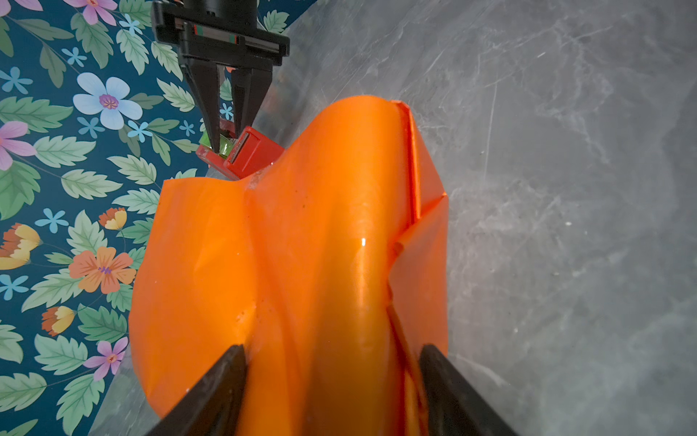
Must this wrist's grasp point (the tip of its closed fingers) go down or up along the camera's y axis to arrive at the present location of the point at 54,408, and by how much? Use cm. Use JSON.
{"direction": "down", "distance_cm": 21.4}

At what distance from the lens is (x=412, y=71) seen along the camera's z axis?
8.66 inches

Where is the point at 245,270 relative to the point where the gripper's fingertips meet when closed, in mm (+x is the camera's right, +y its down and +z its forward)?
(-45, -27, 30)

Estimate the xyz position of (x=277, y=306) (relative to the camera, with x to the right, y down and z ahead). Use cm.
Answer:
(-2.2, 3.1, 9.4)

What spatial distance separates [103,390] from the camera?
0.402 meters

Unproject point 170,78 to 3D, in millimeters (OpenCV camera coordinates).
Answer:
(-337, -275, 502)

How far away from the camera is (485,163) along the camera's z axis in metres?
0.144

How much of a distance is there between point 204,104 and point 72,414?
19.90 inches

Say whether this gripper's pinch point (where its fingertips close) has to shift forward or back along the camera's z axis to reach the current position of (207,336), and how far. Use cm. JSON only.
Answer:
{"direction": "forward", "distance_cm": 2.1}

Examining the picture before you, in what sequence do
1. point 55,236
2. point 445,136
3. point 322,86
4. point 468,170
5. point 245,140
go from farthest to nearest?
point 55,236 → point 322,86 → point 245,140 → point 445,136 → point 468,170

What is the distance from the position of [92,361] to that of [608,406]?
603 millimetres

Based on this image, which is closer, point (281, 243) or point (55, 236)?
point (281, 243)

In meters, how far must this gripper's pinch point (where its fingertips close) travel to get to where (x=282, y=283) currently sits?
0.034

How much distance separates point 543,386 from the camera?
0.096m

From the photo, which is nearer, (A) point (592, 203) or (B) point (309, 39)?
(A) point (592, 203)

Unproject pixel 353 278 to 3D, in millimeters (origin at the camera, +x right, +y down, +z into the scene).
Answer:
(5, 15, 69)

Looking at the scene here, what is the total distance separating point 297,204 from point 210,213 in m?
0.086

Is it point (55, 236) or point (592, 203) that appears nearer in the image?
point (592, 203)

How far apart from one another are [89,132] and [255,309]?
51.7cm

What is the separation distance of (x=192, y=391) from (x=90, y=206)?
0.507 metres

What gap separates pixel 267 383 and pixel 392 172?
79 mm

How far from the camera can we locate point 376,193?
7.9cm

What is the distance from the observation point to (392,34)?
265 mm

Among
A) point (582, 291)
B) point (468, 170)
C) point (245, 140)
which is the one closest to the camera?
point (582, 291)

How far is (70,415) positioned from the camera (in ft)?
1.230

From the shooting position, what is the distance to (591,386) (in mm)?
88

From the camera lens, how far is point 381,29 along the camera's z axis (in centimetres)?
28.4
